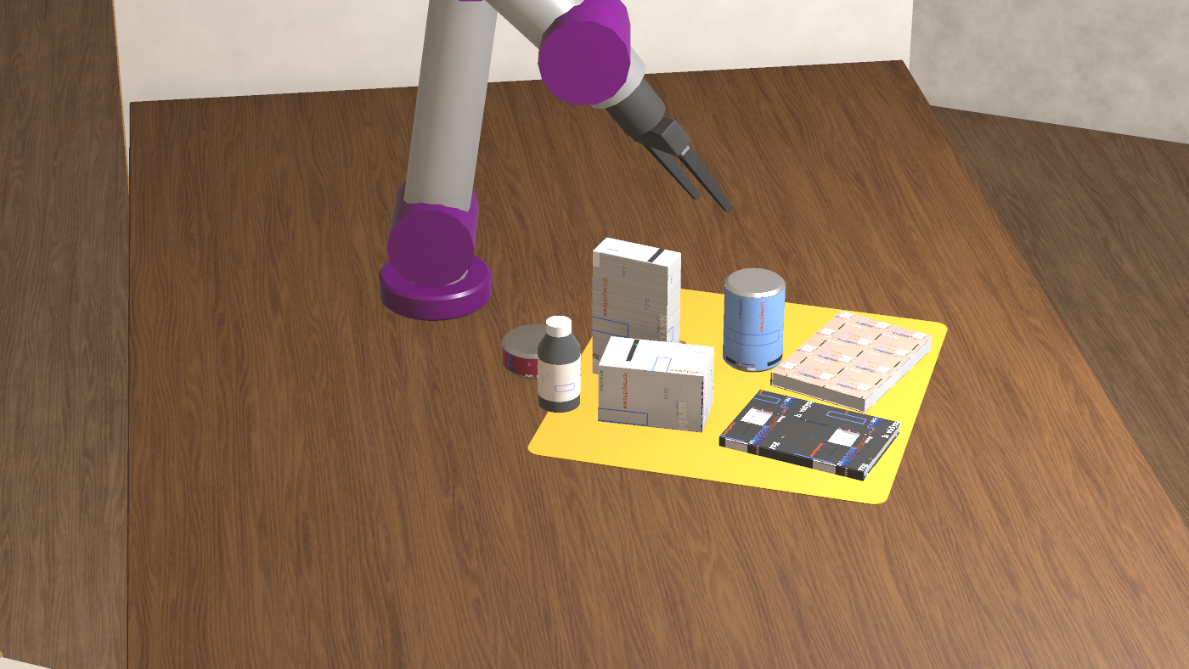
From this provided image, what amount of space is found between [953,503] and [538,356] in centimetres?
52.6

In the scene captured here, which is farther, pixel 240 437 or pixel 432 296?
pixel 432 296

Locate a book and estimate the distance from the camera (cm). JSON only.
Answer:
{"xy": [852, 361], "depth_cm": 343.1}

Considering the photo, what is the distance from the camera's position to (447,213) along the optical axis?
3501mm

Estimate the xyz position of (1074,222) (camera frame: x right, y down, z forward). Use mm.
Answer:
(931, -217, 5448)

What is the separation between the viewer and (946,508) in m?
3.174

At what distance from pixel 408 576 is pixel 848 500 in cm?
51.3

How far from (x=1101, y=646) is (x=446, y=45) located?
1.091m

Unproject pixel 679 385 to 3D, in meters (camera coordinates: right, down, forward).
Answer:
(0.100, 0.060, 3.292)

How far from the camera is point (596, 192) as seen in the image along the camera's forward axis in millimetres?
3894

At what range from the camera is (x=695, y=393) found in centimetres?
329.3

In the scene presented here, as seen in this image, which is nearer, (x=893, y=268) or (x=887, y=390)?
(x=887, y=390)

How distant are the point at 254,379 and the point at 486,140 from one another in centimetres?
74.7

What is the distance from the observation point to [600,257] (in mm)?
3360

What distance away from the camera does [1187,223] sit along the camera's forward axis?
17.868ft

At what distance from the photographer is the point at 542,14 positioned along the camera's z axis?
131.91 inches

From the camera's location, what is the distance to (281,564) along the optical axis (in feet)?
10.066
